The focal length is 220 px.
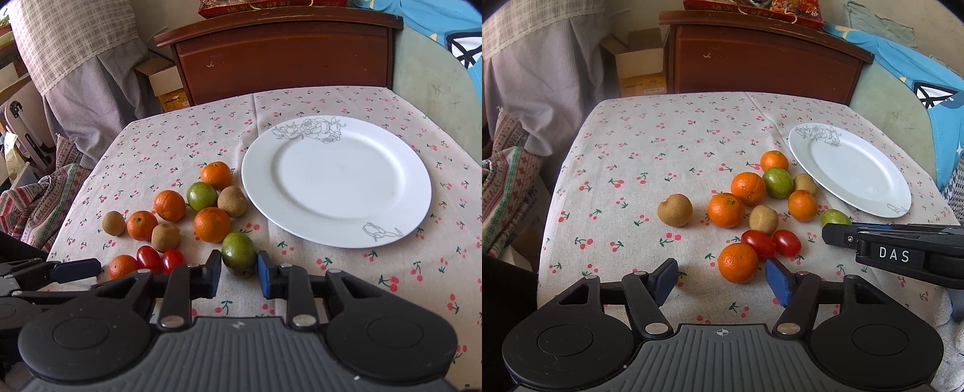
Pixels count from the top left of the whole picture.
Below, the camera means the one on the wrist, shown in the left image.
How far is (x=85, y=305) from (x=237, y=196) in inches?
6.19

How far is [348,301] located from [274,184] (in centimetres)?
16.0

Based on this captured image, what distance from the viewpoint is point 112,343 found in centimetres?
4.2

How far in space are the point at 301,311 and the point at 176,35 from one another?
46.0 cm

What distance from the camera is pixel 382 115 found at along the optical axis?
0.921ft

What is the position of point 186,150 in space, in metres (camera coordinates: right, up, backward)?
(-0.074, 0.075, -0.310)

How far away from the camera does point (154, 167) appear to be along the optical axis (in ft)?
0.981

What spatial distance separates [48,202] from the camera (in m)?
0.400

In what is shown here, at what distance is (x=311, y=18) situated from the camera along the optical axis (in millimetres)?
279

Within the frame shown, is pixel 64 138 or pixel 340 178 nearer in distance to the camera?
pixel 340 178

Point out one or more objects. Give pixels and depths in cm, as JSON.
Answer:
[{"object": "green fruit", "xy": [238, 253], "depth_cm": 13.8}, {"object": "white plate", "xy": [337, 181], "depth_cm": 20.7}]

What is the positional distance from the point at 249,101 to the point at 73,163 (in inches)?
19.35

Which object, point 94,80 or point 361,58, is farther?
point 94,80

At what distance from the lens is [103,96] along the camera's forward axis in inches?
18.35

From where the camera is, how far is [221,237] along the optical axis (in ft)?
0.604

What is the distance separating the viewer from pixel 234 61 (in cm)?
37.4

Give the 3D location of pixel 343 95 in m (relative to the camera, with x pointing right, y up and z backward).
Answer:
(0.190, 0.195, -0.339)

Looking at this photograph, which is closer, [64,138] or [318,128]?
[318,128]
